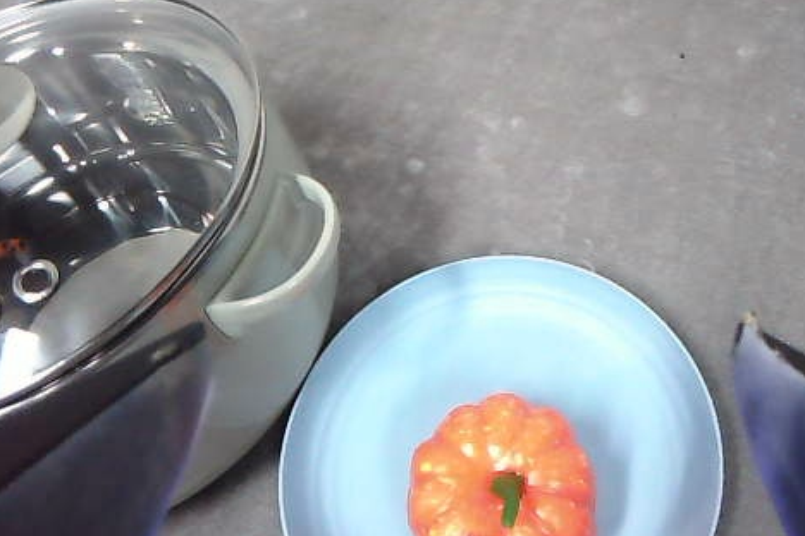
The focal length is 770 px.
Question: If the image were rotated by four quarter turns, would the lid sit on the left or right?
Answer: left

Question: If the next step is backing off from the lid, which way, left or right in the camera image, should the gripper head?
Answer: right

